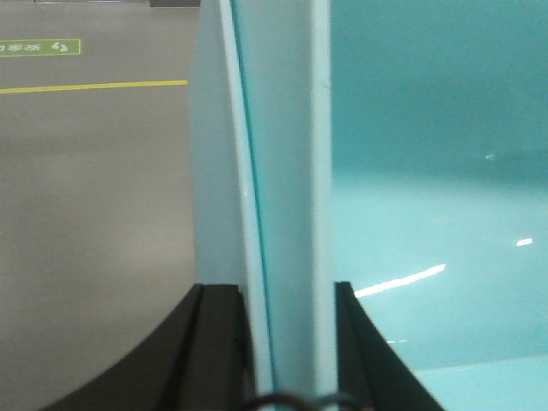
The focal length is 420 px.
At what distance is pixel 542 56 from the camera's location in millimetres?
213

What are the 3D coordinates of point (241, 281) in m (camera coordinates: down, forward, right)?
(0.026, 0.114, -0.006)

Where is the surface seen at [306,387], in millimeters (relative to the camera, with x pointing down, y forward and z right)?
(40, 84, 8)

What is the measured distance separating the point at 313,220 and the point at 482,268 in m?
0.18

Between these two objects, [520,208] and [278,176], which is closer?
[278,176]

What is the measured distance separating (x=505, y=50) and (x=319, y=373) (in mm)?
211

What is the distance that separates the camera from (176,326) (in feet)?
0.29

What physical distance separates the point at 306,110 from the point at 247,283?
4.8 cm

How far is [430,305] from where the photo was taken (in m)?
0.23

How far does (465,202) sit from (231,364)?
18.8 centimetres

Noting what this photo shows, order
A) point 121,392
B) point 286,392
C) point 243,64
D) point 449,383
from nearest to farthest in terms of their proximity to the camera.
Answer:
1. point 121,392
2. point 286,392
3. point 243,64
4. point 449,383

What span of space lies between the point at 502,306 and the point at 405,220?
6.8cm

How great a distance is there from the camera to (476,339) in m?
0.23

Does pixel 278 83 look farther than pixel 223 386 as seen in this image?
Yes

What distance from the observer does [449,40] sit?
0.22m

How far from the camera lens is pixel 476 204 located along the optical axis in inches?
9.02

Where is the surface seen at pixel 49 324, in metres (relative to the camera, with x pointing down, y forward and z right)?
(0.376, 1.164, -0.587)

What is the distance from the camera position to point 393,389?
71mm

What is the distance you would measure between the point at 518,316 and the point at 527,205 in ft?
0.20

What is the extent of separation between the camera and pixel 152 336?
0.09m

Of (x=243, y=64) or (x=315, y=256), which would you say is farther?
(x=243, y=64)

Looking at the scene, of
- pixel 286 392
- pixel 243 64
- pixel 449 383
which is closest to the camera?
pixel 286 392

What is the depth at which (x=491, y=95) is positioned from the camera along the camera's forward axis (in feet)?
0.75
